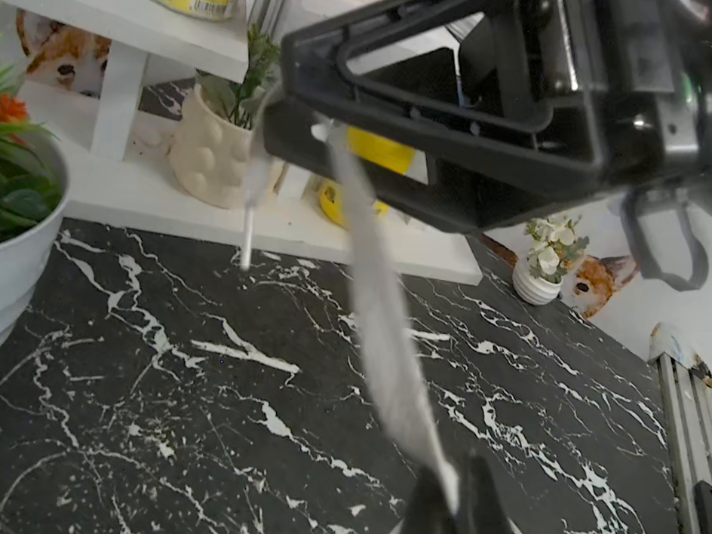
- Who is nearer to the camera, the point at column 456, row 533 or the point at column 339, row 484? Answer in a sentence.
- The point at column 456, row 533 is closer.
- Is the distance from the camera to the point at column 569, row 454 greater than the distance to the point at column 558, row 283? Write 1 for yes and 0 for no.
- 0
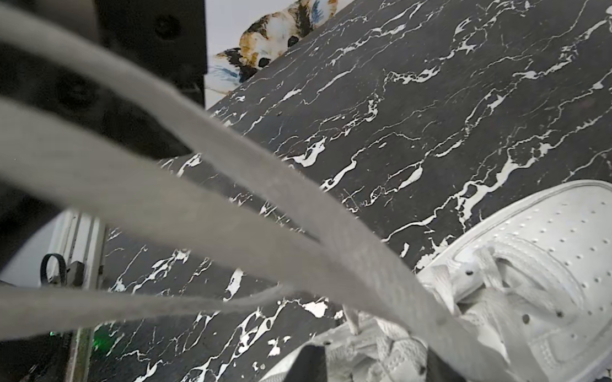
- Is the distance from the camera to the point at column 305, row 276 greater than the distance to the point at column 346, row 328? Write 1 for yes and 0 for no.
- 0
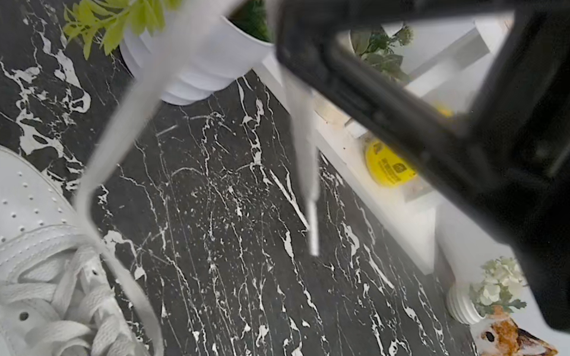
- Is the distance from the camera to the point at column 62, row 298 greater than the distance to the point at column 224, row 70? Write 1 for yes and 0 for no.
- 0
